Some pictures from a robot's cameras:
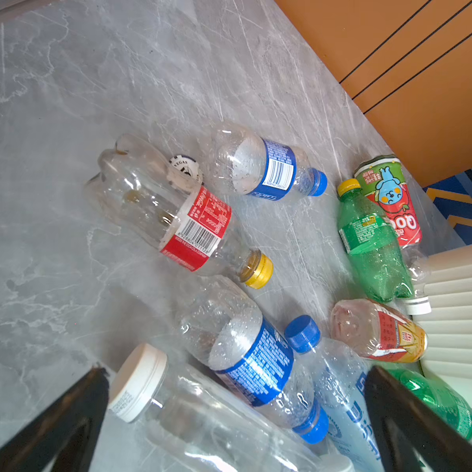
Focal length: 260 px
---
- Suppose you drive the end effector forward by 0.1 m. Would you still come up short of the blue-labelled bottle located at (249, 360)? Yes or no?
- No.
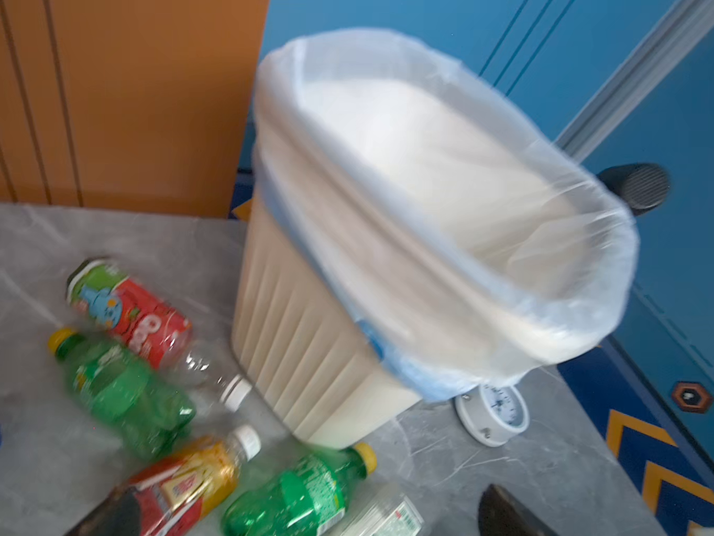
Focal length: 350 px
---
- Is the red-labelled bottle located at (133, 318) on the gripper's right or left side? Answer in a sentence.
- The lateral correction needed for the red-labelled bottle located at (133, 318) is to the left.
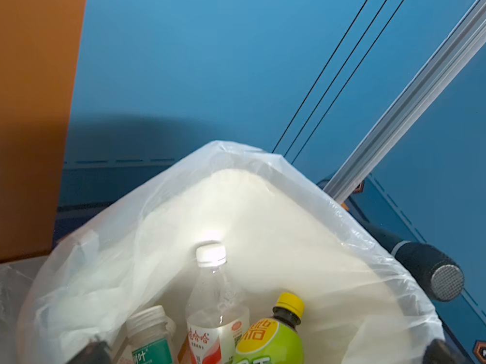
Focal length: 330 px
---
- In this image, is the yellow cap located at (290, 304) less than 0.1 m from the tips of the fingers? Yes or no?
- No.
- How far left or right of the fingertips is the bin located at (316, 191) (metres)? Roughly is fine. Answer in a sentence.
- The horizontal offset in the image from the tool tip to the bin located at (316, 191) is 0.05 m to the right.
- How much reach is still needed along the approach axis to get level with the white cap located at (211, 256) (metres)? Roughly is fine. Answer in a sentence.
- Counting only the direction the gripper points, the white cap located at (211, 256) is ahead of the jaw tips by 0.21 m.
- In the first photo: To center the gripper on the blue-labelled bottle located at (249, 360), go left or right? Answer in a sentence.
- With the gripper as reference, the blue-labelled bottle located at (249, 360) sits to the right.
